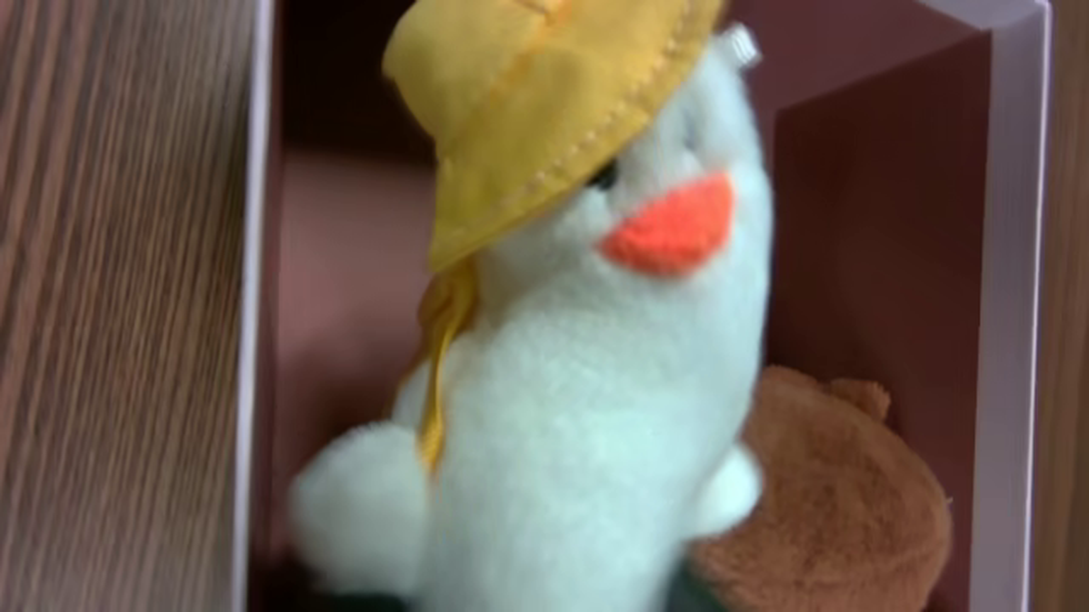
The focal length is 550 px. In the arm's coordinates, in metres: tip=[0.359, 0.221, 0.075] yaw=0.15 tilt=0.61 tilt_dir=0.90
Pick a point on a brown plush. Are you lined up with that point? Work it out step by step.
Brown plush: pixel (838, 549)
Spot straight below the gripper: (413, 409)
Offset right in the image ≈ 0.075 m
Offset up in the image ≈ -0.023 m
Image right, in the arm's axes = (cos(yaw), sin(yaw)) = (cos(0.15), sin(0.15)) = (0.989, 0.149)
Image up, in the arm's axes = (-sin(yaw), cos(yaw)) = (-0.149, 0.989)
Move = offset right * image right + offset up * image up = 0.075 * (0.989, 0.149) + (-0.023) * (-0.149, 0.989) = (0.078, -0.012) m
Goal = tip + move = (0.359, 0.221) + (0.078, -0.012) = (0.437, 0.209) m
Length of the move = sqrt(0.078^2 + (-0.012)^2) = 0.079 m
Lined up (within 0.02 m)? 0.079 >= 0.02, so no
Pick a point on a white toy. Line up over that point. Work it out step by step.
White toy: pixel (596, 470)
Spot straight below the gripper: (413, 409)
Offset right in the image ≈ -0.009 m, ignoring height (the point only appears right of the landing spot because of the viewpoint)
Offset up in the image ≈ 0.016 m, ignoring height (the point only appears below the landing spot because of the viewpoint)
Image right, in the arm's axes = (cos(yaw), sin(yaw)) = (cos(0.15), sin(0.15)) = (0.989, 0.149)
Image up, in the arm's axes = (-sin(yaw), cos(yaw)) = (-0.149, 0.989)
Move = offset right * image right + offset up * image up = -0.009 * (0.989, 0.149) + 0.016 * (-0.149, 0.989) = (-0.011, 0.014) m
Goal = tip + move = (0.359, 0.221) + (-0.011, 0.014) = (0.348, 0.235) m
Length of the move = sqrt((-0.011)^2 + 0.014^2) = 0.018 m
Already lined up (within 0.02 m)? 0.018 < 0.02, so yes
